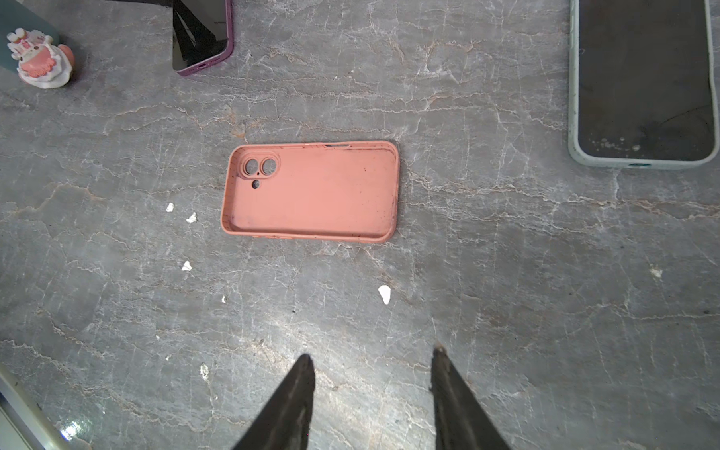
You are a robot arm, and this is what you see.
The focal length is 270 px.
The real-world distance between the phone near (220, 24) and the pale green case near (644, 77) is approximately 37.2 cm.
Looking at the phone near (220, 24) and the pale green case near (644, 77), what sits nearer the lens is the pale green case.
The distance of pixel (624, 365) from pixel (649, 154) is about 12.0 cm.
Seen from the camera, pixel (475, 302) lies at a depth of 17.8 cm.
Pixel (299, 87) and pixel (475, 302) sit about 22.6 cm from each other.
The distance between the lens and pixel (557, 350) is 16.1 cm.
